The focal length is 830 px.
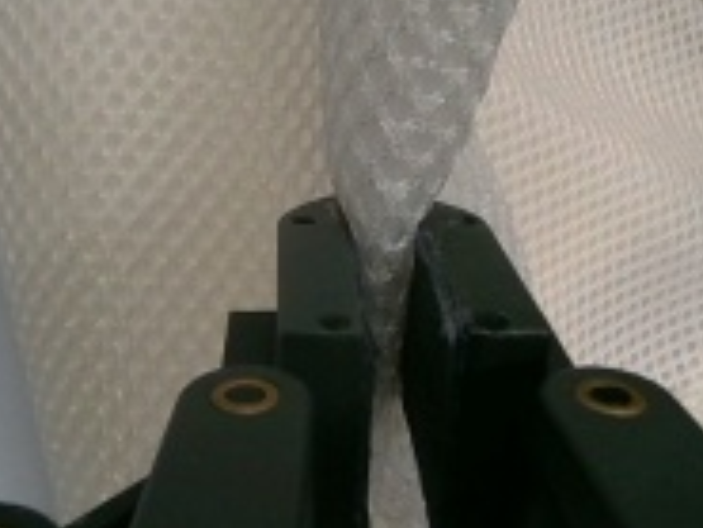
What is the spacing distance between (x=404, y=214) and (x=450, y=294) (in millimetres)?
16

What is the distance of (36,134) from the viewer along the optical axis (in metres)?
0.149

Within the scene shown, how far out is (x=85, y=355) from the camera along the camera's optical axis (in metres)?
0.146

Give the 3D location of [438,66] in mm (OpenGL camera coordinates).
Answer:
(10, 22, -94)

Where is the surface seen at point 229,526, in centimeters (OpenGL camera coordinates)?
(-0.9, -1.9, -6.0)

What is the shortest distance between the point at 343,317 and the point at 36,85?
95 millimetres

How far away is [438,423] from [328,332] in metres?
0.015

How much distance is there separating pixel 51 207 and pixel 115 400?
3.7cm

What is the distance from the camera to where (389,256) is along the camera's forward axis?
100 mm

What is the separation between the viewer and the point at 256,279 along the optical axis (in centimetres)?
14.0

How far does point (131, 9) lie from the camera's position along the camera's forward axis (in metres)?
0.149

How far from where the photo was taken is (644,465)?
0.223 feet

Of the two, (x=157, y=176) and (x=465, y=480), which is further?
(x=157, y=176)

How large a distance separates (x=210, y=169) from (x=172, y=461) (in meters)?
0.084

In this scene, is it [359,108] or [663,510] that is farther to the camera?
[359,108]

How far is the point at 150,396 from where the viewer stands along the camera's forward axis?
0.146 metres

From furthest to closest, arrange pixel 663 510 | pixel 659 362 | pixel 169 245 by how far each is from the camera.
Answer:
pixel 659 362, pixel 169 245, pixel 663 510

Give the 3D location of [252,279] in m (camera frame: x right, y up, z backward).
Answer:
(-0.017, -0.003, -0.140)

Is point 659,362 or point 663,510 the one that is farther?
point 659,362

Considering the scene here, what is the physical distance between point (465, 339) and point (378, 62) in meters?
0.034

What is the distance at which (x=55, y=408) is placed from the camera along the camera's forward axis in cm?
14.9

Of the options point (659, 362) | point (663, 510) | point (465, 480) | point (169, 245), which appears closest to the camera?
point (663, 510)

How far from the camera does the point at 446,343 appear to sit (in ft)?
0.274
